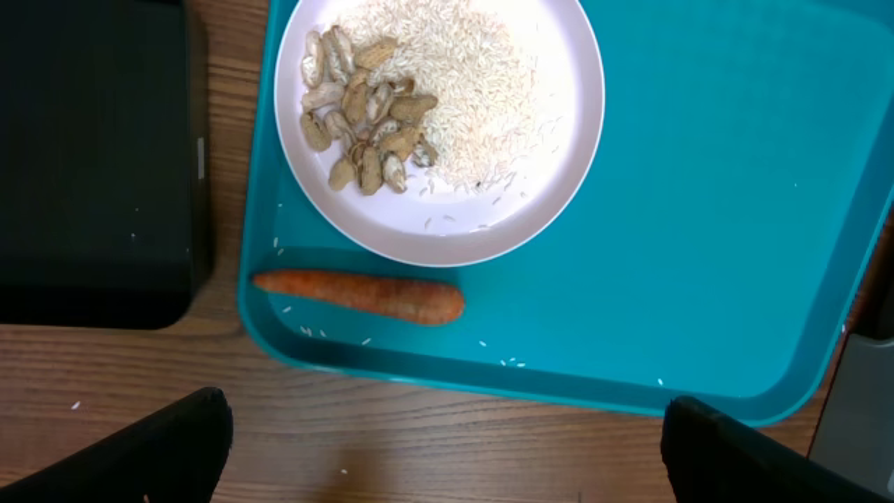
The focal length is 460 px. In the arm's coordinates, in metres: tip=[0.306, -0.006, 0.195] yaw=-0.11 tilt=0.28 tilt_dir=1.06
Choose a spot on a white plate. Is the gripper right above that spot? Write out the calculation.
White plate: pixel (477, 229)
Going straight down, the gripper lands at: (413, 246)
Error right in the image ≈ 0.040 m
Error up in the image ≈ 0.008 m
Image right, in the arm's axes = (cos(yaw), sin(yaw)) = (cos(-0.11), sin(-0.11)) = (0.994, -0.110)
Image up, in the arm's axes = (-sin(yaw), cos(yaw)) = (0.110, 0.994)
Move = error right * image right + error up * image up = 0.040 * (0.994, -0.110) + 0.008 * (0.110, 0.994) = (0.041, 0.004) m
Target = tip + move = (0.306, -0.006) + (0.041, 0.004) = (0.347, -0.002) m
Distance to move = sqrt(0.041^2 + 0.004^2) = 0.041 m
Lined up (within 0.02 m)? 0.041 >= 0.02, so no
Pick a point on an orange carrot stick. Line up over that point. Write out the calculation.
Orange carrot stick: pixel (426, 302)
Going straight down, the gripper lands at: (413, 246)
Error right in the image ≈ 0.007 m
Error up in the image ≈ -0.031 m
Image right, in the arm's axes = (cos(yaw), sin(yaw)) = (cos(-0.11), sin(-0.11)) = (0.994, -0.110)
Image up, in the arm's axes = (-sin(yaw), cos(yaw)) = (0.110, 0.994)
Move = error right * image right + error up * image up = 0.007 * (0.994, -0.110) + (-0.031) * (0.110, 0.994) = (0.004, -0.032) m
Target = tip + move = (0.306, -0.006) + (0.004, -0.032) = (0.310, -0.038) m
Distance to move = sqrt(0.004^2 + (-0.032)^2) = 0.032 m
Lined up before the move (within 0.02 m)? 0.032 >= 0.02, so no
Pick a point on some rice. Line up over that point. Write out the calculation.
Rice: pixel (470, 63)
Going straight down, the gripper lands at: (413, 246)
Error right in the image ≈ 0.033 m
Error up in the image ≈ 0.106 m
Image right, in the arm's axes = (cos(yaw), sin(yaw)) = (cos(-0.11), sin(-0.11)) = (0.994, -0.110)
Image up, in the arm's axes = (-sin(yaw), cos(yaw)) = (0.110, 0.994)
Move = error right * image right + error up * image up = 0.033 * (0.994, -0.110) + 0.106 * (0.110, 0.994) = (0.044, 0.102) m
Target = tip + move = (0.306, -0.006) + (0.044, 0.102) = (0.350, 0.096) m
Distance to move = sqrt(0.044^2 + 0.102^2) = 0.111 m
Lined up before the move (within 0.02 m)? 0.111 >= 0.02, so no
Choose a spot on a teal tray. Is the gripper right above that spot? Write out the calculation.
Teal tray: pixel (678, 292)
Going straight down, the gripper lands at: (413, 246)
Error right in the image ≈ 0.186 m
Error up in the image ≈ -0.039 m
Image right, in the arm's axes = (cos(yaw), sin(yaw)) = (cos(-0.11), sin(-0.11)) = (0.994, -0.110)
Image up, in the arm's axes = (-sin(yaw), cos(yaw)) = (0.110, 0.994)
Move = error right * image right + error up * image up = 0.186 * (0.994, -0.110) + (-0.039) * (0.110, 0.994) = (0.181, -0.059) m
Target = tip + move = (0.306, -0.006) + (0.181, -0.059) = (0.487, -0.065) m
Distance to move = sqrt(0.181^2 + (-0.059)^2) = 0.190 m
Lined up (within 0.02 m)? 0.190 >= 0.02, so no
